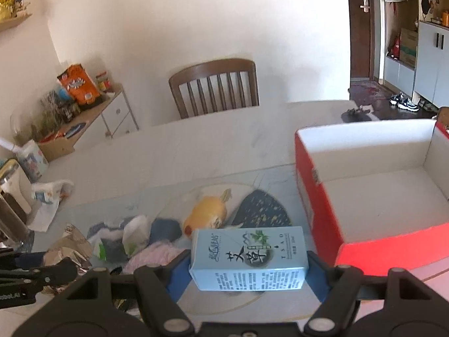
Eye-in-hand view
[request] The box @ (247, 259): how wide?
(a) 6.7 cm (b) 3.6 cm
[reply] b
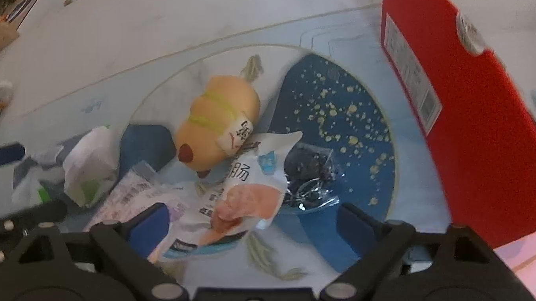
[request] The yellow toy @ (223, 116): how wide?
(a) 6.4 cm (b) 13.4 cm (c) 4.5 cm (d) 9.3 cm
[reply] c
